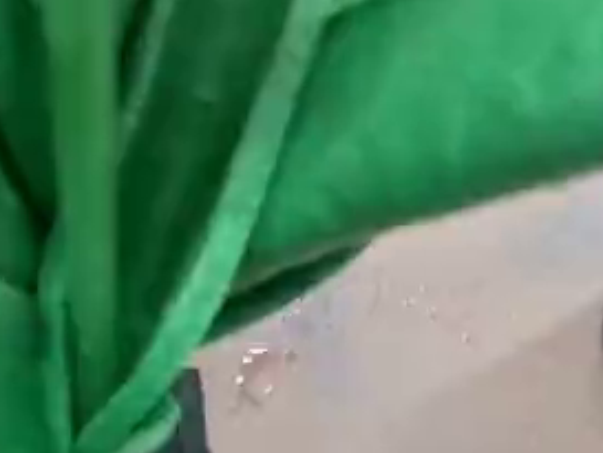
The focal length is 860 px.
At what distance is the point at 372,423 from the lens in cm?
61.1

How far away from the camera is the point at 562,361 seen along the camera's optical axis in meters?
0.645

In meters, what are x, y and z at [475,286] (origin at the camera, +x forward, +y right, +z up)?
(0.645, 0.121, -0.041)

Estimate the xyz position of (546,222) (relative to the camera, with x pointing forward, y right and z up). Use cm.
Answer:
(66.5, 17.5, 0.5)

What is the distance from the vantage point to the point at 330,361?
614mm

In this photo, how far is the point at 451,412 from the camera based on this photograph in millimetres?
623

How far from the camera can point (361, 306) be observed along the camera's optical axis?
0.625 meters

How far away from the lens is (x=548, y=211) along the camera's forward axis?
2.188 ft

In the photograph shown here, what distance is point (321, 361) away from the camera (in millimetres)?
613

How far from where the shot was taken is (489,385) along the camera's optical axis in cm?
63.2

